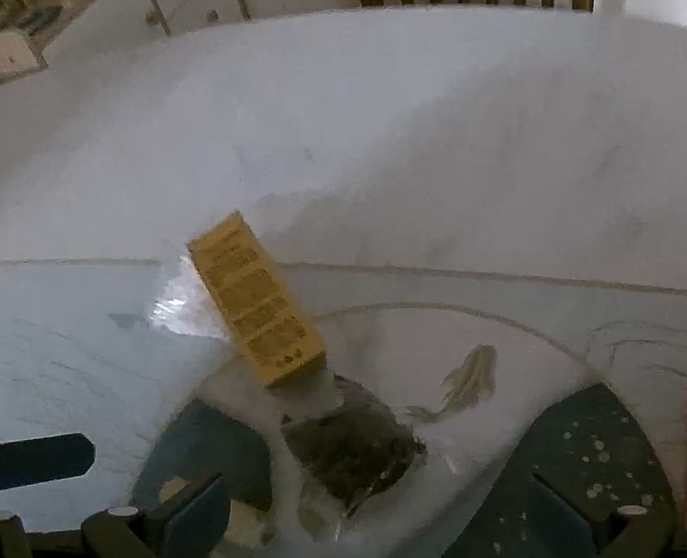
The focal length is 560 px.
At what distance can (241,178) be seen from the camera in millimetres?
355

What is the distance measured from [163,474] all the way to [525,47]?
36.9 centimetres

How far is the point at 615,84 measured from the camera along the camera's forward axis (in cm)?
33.9

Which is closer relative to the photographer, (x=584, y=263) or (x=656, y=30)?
(x=584, y=263)

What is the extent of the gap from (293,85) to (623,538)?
1.292 ft

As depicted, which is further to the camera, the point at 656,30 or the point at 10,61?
the point at 10,61

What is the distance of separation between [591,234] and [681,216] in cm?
5.5

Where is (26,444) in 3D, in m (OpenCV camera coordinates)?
(-0.126, 0.061, 0.190)

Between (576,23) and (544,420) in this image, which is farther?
(576,23)

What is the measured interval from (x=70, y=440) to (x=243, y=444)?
77 mm

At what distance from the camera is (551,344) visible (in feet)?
0.773

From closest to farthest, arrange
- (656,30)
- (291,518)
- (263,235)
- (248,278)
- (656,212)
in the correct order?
1. (291,518)
2. (248,278)
3. (656,212)
4. (263,235)
5. (656,30)

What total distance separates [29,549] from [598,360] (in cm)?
22.3

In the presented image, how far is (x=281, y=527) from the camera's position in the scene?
21.2cm

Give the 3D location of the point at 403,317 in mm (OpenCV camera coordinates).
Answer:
(28, 18, 262)

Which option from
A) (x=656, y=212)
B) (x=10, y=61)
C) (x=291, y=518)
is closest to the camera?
(x=291, y=518)

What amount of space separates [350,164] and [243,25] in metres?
0.264

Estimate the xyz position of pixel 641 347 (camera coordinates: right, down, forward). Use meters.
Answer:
(0.131, 0.028, 0.223)

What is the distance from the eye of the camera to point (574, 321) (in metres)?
0.240

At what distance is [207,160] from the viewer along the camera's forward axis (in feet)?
1.239

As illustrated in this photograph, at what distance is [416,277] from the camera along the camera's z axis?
275mm

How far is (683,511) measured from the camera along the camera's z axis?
0.175m

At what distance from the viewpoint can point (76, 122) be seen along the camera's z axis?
47.7cm
